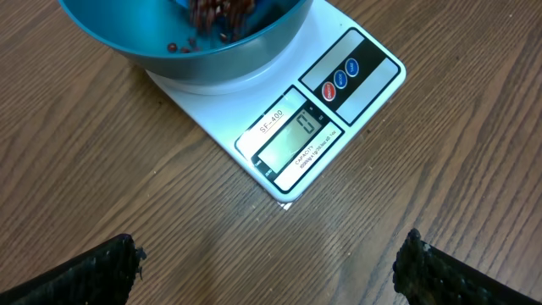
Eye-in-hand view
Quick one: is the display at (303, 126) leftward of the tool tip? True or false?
False.
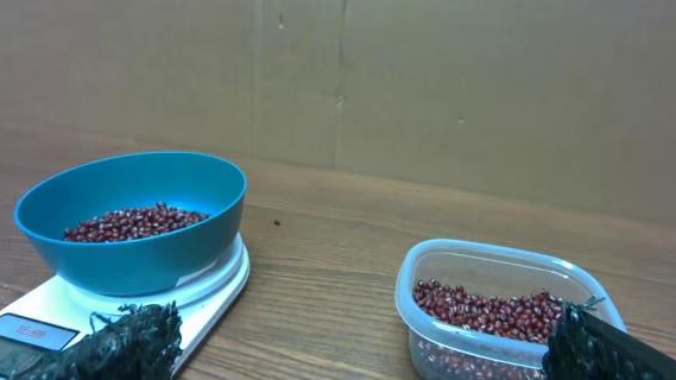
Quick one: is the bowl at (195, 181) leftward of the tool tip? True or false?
True.
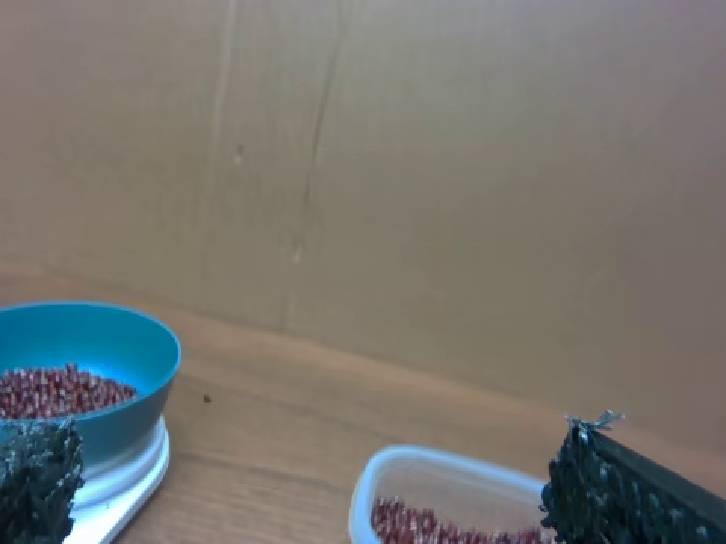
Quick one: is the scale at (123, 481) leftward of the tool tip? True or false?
True.
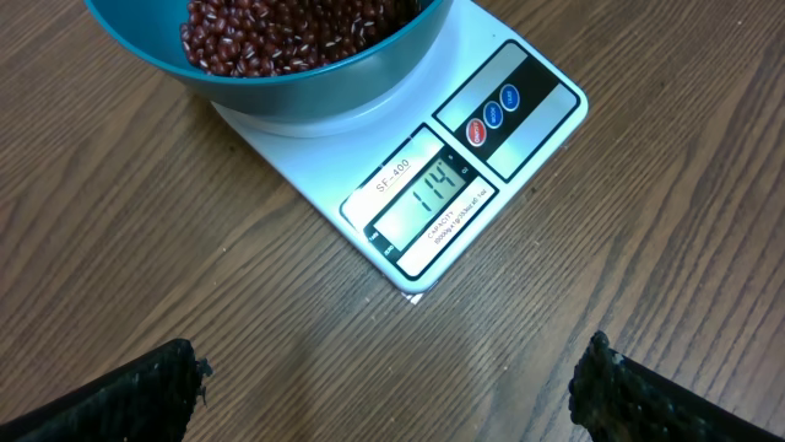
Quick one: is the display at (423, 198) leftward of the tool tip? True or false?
False.
